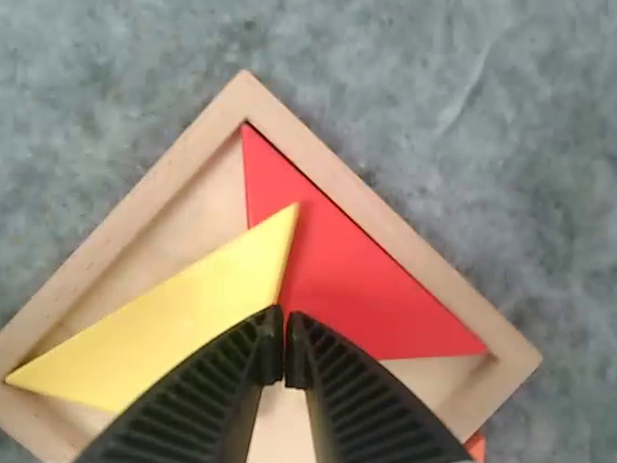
(1) Give me the depth of point (527, 304). Measure in mm.
Solution: ~154 millimeters.
(2) Give me the depth of the yellow triangle at (168, 321). Measure in mm.
Solution: ~134 millimeters.
(3) Give me the depth of the square wooden tray at (149, 183). Measure in mm.
Solution: ~138 millimeters.
(4) Give me the depth of the red triangle at (362, 294). Measure in mm.
Solution: ~142 millimeters.
(5) Give me the depth of the grey table at (508, 113). Measure in mm.
Solution: ~148 millimeters.
(6) Give me the depth of point (369, 364). Measure in mm.
Solution: ~105 millimeters.
(7) So how far away from us is point (565, 353) in this picture, in mm?
Solution: ~156 millimeters.
